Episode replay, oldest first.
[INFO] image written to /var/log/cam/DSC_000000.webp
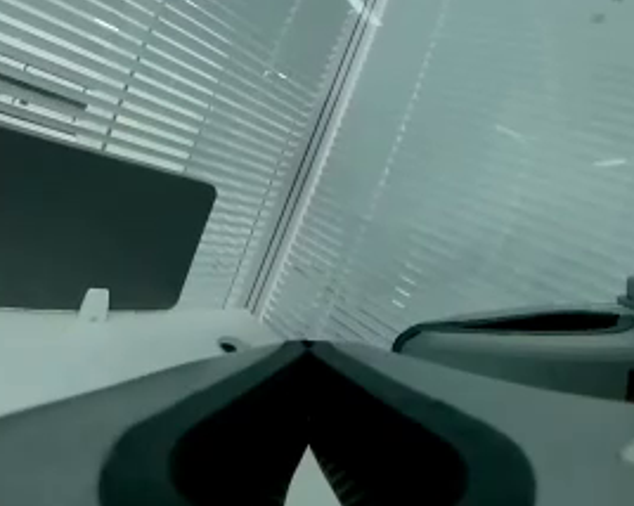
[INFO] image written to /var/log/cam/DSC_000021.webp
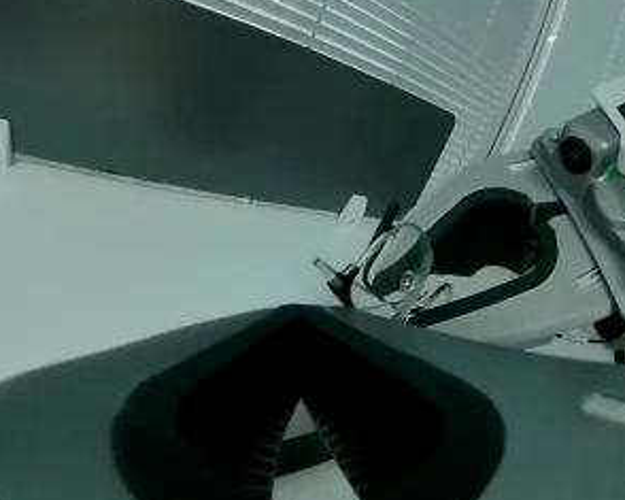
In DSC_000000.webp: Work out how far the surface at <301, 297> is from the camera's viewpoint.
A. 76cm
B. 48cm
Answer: A. 76cm
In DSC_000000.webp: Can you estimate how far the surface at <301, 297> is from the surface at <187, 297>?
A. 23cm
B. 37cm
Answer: A. 23cm
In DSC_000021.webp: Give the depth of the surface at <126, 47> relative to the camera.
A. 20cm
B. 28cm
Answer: B. 28cm
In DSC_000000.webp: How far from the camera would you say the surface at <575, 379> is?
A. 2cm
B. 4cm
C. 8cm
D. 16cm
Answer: C. 8cm
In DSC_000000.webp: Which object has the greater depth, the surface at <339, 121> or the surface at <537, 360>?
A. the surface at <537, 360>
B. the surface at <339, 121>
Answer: B. the surface at <339, 121>
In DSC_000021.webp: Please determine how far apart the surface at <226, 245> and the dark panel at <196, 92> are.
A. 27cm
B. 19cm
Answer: B. 19cm
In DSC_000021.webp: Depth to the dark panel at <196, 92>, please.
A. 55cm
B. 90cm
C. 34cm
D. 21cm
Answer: C. 34cm
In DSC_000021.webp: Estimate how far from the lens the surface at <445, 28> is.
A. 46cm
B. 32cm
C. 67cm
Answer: A. 46cm
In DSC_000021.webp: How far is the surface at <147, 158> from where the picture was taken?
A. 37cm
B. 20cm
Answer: A. 37cm
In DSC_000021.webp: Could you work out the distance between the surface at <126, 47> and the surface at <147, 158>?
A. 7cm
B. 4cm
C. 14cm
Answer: C. 14cm
